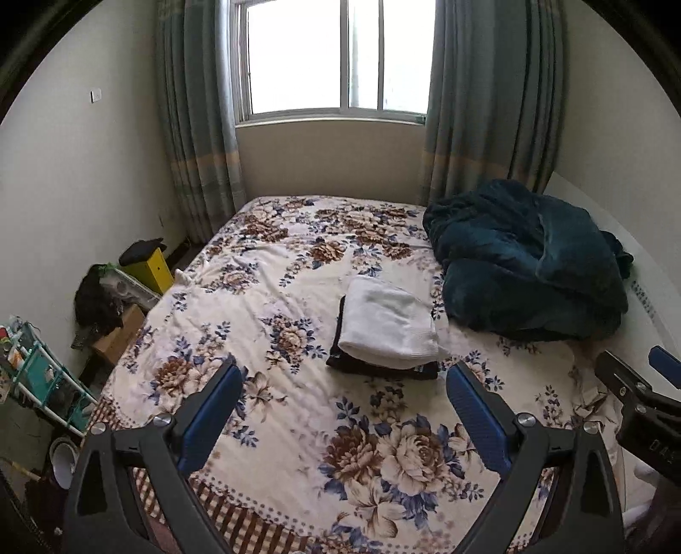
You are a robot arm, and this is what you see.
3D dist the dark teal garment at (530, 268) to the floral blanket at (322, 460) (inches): 30
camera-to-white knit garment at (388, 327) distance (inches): 25
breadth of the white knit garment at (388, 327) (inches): 10
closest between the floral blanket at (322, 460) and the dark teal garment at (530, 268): floral blanket
